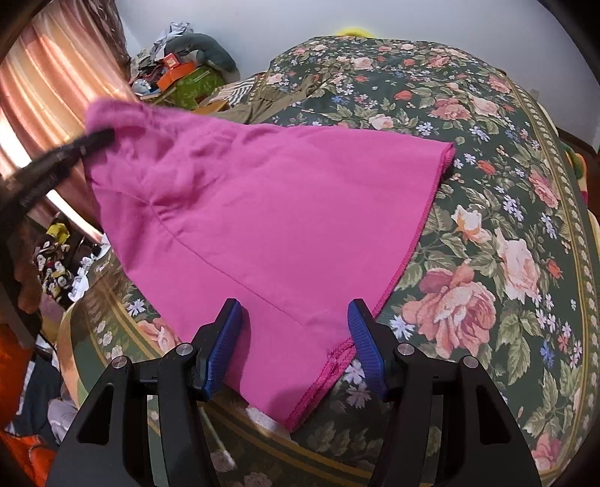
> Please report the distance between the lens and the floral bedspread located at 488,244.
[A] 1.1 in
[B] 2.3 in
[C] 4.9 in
[C] 4.9 in
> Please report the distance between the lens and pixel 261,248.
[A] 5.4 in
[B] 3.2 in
[A] 5.4 in
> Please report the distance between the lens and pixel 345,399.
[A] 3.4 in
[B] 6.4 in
[A] 3.4 in
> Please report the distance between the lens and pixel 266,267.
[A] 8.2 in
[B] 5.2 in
[B] 5.2 in
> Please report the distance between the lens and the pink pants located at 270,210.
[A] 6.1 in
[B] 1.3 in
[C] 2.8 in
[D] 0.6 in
[A] 6.1 in
